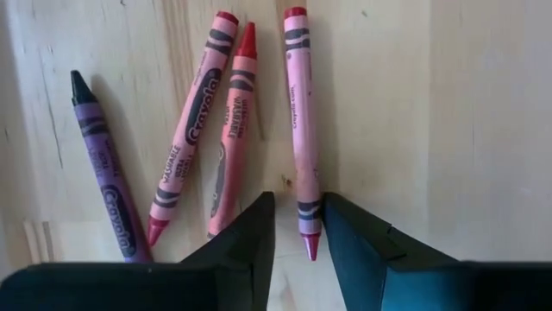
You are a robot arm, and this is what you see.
For the purple crayon at column 133, row 246, what's the left/right correction for the gripper? Give it in meters. Leave out the unit. Use signs: + is right.
=> -0.066
Are my finger tips less than 0.03 m off from the red-pink crayon at column 244, row 65? True or false?
=> false
How much left-right adjustment before the fingers are lined up with the pink crayon at column 225, row 24? Give it in meters. Leave out the unit. Use signs: + is right.
=> -0.027
on the wrist cam picture how far up or down is the purple crayon at column 133, row 246 from where the fingers aim
Give it in meters. Leave out the unit. Count up as positive.
=> -0.014
